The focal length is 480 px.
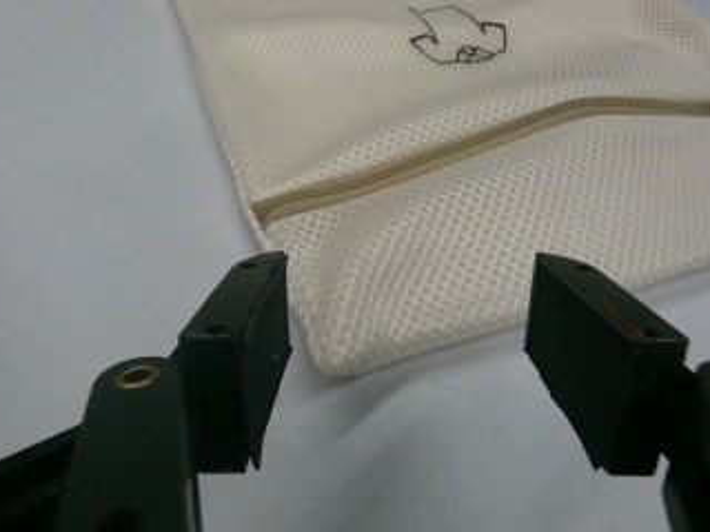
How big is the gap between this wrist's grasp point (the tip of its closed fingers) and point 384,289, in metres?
0.05

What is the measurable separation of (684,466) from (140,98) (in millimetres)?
257

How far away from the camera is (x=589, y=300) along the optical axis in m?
0.08

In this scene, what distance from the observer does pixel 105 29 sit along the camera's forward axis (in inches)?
11.05

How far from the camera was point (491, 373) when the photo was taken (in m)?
0.16

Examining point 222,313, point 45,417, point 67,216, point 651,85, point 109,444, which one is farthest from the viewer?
point 651,85

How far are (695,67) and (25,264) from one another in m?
0.35

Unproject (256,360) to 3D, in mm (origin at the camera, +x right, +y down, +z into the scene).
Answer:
(-16, 15, 78)

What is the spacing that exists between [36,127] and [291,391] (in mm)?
179

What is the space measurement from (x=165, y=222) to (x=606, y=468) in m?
0.17

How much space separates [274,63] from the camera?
254mm

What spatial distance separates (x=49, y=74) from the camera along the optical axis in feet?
0.82

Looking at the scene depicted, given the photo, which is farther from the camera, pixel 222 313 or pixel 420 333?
pixel 420 333

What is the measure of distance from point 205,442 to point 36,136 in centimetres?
20.9

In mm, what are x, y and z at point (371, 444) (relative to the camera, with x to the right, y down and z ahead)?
(5, 53, 142)

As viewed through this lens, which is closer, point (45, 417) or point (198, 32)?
point (45, 417)

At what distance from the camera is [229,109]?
226mm

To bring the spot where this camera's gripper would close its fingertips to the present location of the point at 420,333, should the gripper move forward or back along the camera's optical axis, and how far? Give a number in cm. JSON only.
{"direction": "forward", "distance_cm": 4.6}

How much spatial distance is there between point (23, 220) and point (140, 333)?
75 mm

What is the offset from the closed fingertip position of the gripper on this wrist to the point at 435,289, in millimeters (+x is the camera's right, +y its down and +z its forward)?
(16, 1, 54)

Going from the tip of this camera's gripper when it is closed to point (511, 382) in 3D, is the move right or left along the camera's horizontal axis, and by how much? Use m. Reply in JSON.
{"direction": "right", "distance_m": 0.039}

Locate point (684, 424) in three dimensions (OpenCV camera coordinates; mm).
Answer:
(44, 21, 62)

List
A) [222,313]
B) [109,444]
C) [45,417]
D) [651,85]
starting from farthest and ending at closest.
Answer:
[651,85] → [45,417] → [222,313] → [109,444]

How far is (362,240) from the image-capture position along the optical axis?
0.17 m

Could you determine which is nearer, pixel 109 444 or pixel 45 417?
pixel 109 444

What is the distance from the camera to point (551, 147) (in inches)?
8.33

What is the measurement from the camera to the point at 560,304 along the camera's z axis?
0.09 metres
